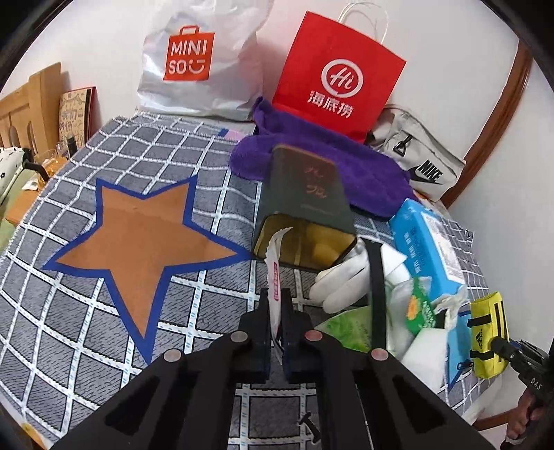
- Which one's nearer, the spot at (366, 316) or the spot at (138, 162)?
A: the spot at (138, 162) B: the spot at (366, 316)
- B
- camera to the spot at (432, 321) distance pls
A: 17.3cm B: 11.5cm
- A
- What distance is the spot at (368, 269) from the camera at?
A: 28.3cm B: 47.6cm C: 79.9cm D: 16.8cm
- D
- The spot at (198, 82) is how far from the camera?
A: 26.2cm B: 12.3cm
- A
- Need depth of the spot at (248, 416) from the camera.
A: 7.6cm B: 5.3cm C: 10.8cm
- C
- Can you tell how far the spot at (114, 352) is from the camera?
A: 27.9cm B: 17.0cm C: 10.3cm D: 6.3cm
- C
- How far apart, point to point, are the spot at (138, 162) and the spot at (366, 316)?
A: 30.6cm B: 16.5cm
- A
